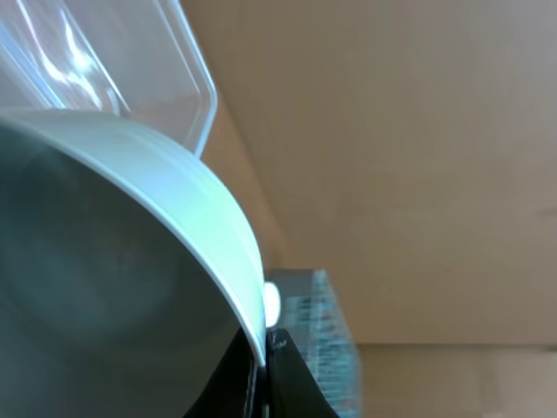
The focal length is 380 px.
<question>Check whether the distance from the camera to the surface at (550, 106) is below 100 cm.
A: Yes
B: No</question>
<answer>A: Yes</answer>
<question>Which of these is closer to the viewer: the surface at (8, 382) or the surface at (412, 348)?
A: the surface at (412, 348)
B: the surface at (8, 382)</question>
<answer>B: the surface at (8, 382)</answer>
<question>What's farther from the viewpoint: the surface at (60, 353) or the surface at (237, 36)?
A: the surface at (237, 36)
B: the surface at (60, 353)</question>
<answer>A: the surface at (237, 36)</answer>
<question>What's the range from the camera to the surface at (342, 34)?
A: 28.6 cm
B: 54.7 cm</question>
<answer>B: 54.7 cm</answer>
<question>Are the camera and the surface at (534, 36) separated by more than 23 cm?
A: Yes
B: No</question>
<answer>A: Yes</answer>
